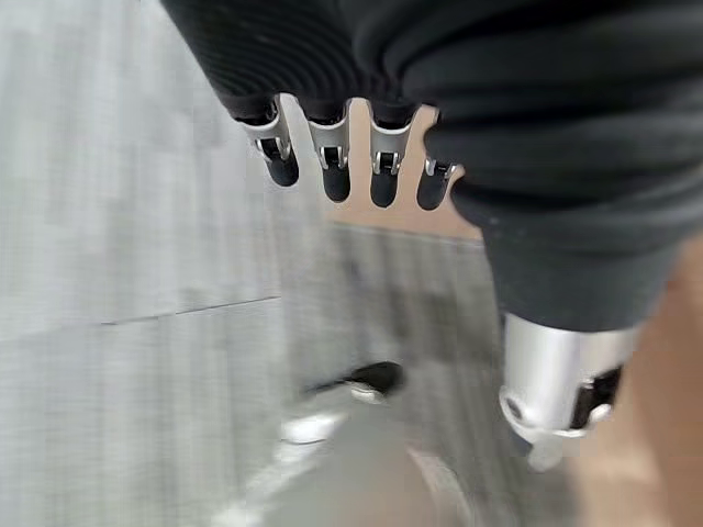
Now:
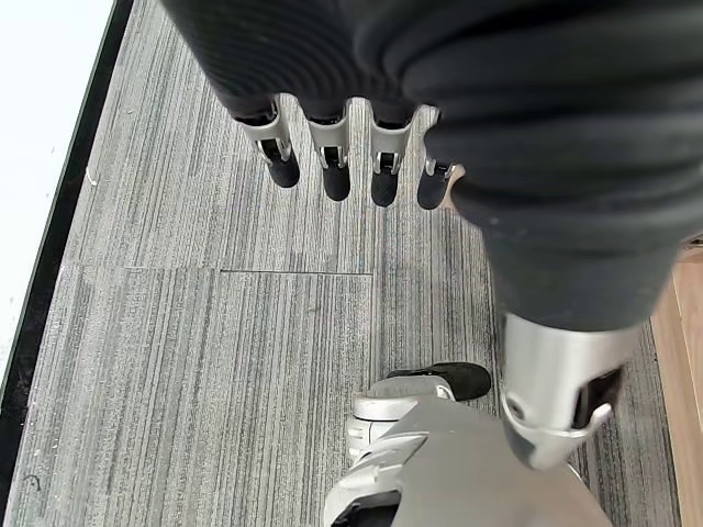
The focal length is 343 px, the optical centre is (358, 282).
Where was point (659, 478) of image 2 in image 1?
hidden
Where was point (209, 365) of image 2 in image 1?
[104, 433]
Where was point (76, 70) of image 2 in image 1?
out of view
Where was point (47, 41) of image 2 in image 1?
out of view
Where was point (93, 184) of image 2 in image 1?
out of view
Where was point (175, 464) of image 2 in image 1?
out of view
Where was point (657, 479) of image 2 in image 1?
hidden
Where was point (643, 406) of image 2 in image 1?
hidden
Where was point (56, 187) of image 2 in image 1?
out of view
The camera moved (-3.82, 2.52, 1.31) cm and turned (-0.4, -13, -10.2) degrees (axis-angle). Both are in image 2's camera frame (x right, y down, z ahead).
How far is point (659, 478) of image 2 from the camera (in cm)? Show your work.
Same point in image 1: hidden, so can't triangulate
Depth ≈ 56.6 cm
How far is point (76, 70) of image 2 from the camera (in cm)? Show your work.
Same point in image 1: out of view, so can't triangulate
Depth ≈ 75.4 cm
